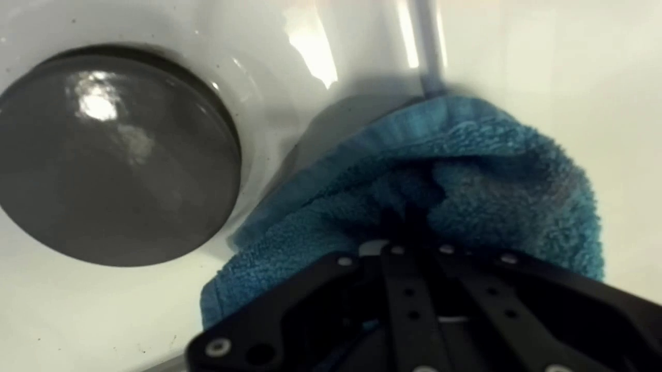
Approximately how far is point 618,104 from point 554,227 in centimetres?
10.3

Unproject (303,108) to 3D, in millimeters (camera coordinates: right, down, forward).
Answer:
(-12, -33, 159)

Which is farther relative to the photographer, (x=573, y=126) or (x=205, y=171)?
(x=573, y=126)

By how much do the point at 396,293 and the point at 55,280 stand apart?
0.158m

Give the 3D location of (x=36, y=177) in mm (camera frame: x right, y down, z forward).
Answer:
(-97, -4, 125)

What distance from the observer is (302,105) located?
15.8 cm

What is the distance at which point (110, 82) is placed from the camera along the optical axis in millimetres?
117

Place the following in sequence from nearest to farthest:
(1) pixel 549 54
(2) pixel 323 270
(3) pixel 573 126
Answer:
1. (2) pixel 323 270
2. (1) pixel 549 54
3. (3) pixel 573 126

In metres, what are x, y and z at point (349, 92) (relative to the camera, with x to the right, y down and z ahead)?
(0.007, -0.040, 0.160)

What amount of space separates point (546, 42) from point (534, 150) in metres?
0.058

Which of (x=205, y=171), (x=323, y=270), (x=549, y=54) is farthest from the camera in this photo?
(x=549, y=54)

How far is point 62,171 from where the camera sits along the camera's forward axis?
126 mm

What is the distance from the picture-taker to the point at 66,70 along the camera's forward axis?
4.48 inches

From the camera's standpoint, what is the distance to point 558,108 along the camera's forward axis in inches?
6.95

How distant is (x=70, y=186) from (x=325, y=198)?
0.088 m

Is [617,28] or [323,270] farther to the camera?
[617,28]

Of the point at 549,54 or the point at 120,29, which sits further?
the point at 549,54

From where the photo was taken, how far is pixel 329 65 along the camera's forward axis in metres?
0.152

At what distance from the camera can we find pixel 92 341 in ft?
0.631

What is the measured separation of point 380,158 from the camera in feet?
0.455

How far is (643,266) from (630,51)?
0.530ft

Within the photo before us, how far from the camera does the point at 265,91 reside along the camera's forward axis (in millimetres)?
151

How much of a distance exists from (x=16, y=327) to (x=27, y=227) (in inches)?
3.16
